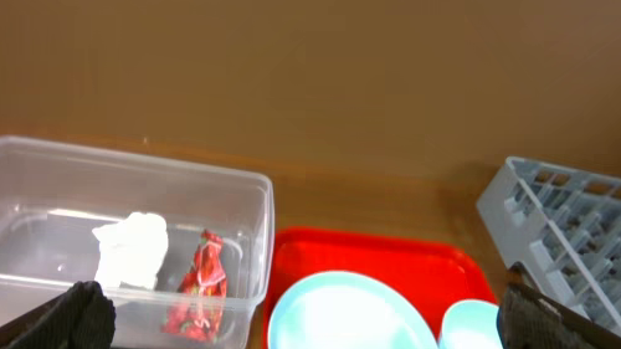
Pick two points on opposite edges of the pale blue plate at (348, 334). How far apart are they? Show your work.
True span ≈ 17.8 cm
Edges: (268, 327), (427, 327)
Span in the image = 427 - 268 = 159 px
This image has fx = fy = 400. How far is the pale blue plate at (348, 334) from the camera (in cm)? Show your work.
Distance from the camera = focal length * true span / span in the image = 400 * 17.8 / 159 = 44.8 cm
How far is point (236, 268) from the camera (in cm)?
48.9
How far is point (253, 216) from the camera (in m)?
0.512
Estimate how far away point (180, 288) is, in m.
0.438
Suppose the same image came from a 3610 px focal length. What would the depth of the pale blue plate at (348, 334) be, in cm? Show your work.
Distance from the camera = focal length * true span / span in the image = 3610 * 17.8 / 159 = 404.1 cm
